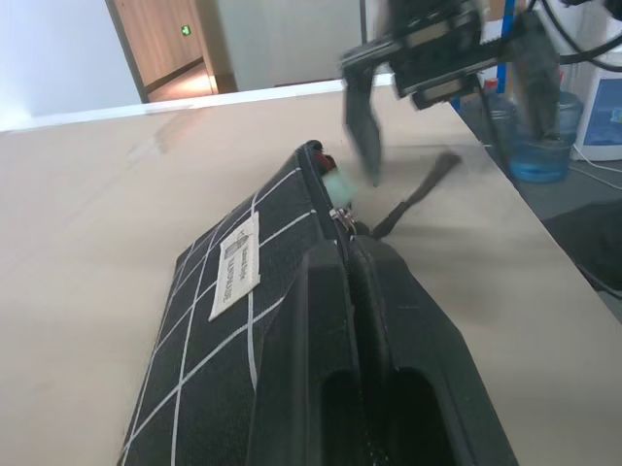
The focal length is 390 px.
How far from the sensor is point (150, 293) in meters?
0.25

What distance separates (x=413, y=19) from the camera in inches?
7.40

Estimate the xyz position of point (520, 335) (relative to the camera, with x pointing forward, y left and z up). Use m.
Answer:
(0.178, -0.098, -0.048)

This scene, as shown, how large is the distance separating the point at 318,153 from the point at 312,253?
0.416ft

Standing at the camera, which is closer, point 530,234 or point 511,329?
point 511,329

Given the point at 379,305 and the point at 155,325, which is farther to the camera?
the point at 155,325

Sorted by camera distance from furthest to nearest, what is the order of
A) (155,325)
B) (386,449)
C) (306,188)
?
(155,325)
(306,188)
(386,449)

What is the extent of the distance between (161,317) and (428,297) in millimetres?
199

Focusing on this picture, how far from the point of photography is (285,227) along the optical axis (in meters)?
0.16

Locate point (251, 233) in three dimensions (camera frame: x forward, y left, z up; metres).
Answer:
(0.185, 0.028, 0.000)

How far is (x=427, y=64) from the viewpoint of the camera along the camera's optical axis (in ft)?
0.67

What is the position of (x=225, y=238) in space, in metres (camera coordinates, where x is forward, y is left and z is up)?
(0.208, 0.046, -0.003)

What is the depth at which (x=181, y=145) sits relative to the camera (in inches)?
20.38

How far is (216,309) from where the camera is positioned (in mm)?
164

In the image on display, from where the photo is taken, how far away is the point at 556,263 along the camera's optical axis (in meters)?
0.21

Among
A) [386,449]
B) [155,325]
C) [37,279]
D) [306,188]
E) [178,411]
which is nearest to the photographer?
[386,449]

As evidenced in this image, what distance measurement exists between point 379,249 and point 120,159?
20.15 inches

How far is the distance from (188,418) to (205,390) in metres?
0.01

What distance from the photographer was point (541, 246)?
23.0 cm

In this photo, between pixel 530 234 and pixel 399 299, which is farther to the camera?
pixel 530 234

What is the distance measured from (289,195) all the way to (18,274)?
0.863 feet

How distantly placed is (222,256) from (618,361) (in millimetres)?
183

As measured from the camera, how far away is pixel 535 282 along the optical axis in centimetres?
20.5
